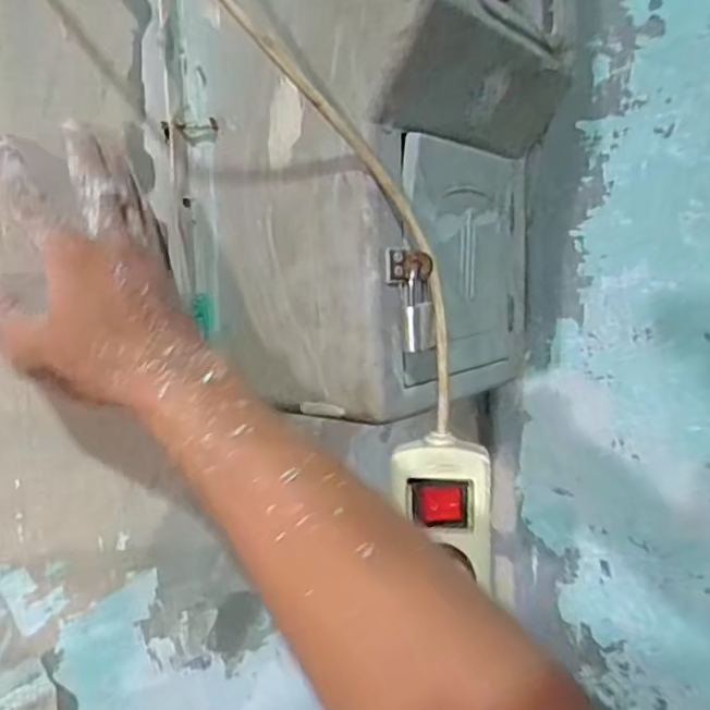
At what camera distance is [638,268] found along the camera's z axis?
26.46 inches

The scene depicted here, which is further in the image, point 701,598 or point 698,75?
point 701,598

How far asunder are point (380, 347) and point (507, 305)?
0.511ft

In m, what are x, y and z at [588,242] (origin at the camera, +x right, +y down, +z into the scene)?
(0.261, -0.126, 0.706)

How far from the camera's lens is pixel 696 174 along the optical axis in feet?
2.04

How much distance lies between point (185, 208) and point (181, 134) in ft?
0.16

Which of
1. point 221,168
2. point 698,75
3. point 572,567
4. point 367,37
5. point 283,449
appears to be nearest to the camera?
point 283,449

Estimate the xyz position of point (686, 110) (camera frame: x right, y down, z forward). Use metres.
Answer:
(0.326, -0.240, 0.621)

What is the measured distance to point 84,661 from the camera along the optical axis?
1.325 feet

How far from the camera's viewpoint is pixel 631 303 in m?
0.69

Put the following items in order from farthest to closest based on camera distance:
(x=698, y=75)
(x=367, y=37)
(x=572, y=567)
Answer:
(x=572, y=567)
(x=698, y=75)
(x=367, y=37)

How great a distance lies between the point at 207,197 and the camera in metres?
0.43

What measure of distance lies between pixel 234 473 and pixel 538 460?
582 millimetres

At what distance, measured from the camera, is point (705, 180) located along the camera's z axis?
2.032ft

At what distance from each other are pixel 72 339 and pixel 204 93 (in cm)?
20.1

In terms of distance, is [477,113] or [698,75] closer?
[477,113]

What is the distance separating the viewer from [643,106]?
0.65 metres

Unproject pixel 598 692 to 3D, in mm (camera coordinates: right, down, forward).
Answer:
(299, 414, 777)

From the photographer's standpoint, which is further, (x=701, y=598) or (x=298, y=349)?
(x=701, y=598)

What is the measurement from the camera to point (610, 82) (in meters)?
0.66

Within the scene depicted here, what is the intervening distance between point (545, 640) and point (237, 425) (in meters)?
0.67

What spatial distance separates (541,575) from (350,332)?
1.910 ft

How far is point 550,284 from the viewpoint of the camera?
28.86 inches
